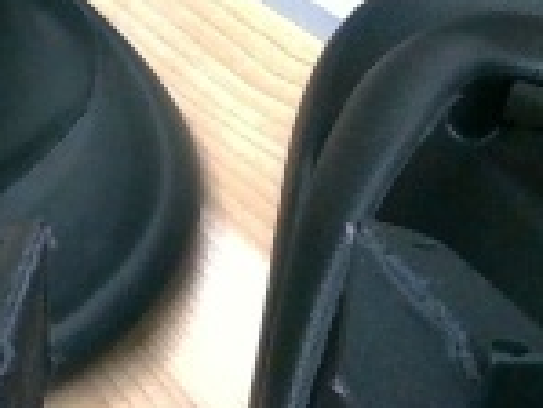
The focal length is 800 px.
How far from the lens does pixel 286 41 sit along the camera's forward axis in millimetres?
270

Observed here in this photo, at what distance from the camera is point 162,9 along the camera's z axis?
28.1cm

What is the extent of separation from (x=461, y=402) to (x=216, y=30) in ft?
0.70

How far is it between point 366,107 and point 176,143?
102mm

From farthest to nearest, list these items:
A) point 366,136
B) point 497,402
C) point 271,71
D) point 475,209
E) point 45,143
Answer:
point 271,71 → point 45,143 → point 475,209 → point 366,136 → point 497,402

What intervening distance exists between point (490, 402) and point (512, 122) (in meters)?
0.10

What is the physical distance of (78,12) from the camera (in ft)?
0.80

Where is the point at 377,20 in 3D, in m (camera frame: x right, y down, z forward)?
(0.022, -0.041, 0.186)

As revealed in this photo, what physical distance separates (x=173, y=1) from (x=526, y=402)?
23.2 cm

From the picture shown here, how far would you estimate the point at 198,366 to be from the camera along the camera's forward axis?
0.625ft

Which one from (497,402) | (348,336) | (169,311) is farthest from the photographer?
(169,311)

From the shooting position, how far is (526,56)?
0.434 ft

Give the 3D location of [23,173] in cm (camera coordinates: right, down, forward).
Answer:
(-7.0, -0.9, 21.6)

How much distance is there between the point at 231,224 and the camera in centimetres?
21.9

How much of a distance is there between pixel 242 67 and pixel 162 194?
0.216 ft

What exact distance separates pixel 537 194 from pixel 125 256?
0.10m

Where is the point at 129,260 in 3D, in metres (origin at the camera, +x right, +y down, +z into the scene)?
(-0.037, 0.014, 0.200)

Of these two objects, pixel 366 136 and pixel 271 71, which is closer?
pixel 366 136

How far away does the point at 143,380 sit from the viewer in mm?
187

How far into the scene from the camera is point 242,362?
7.56 inches

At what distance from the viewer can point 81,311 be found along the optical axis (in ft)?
0.62

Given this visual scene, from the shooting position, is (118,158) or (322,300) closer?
(322,300)

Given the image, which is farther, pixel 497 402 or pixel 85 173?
pixel 85 173
